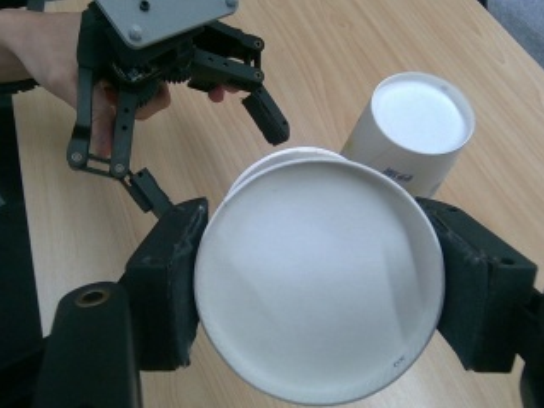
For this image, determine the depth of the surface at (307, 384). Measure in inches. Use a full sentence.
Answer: The camera is separated from the surface at (307, 384) by 3.2 inches.
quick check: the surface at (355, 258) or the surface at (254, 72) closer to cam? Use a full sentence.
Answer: In the depth comparison of the surface at (355, 258) and the surface at (254, 72), the closer one is the surface at (355, 258).
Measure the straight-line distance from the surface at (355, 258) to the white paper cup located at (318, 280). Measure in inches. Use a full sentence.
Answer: A straight line from the surface at (355, 258) to the white paper cup located at (318, 280) would be 0.4 inches long.
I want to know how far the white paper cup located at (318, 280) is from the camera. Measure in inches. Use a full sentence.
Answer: From the look of it, the white paper cup located at (318, 280) is 3.2 inches from the camera.
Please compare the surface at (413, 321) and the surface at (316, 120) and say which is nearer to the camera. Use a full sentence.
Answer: Of the surface at (413, 321) and the surface at (316, 120), the camera is closer to the surface at (413, 321).
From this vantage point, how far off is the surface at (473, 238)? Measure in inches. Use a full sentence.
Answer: The surface at (473, 238) is at a depth of 3.1 inches.
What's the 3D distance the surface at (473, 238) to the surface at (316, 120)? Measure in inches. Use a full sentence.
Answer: Between the surface at (473, 238) and the surface at (316, 120), the distance is 13.3 inches.
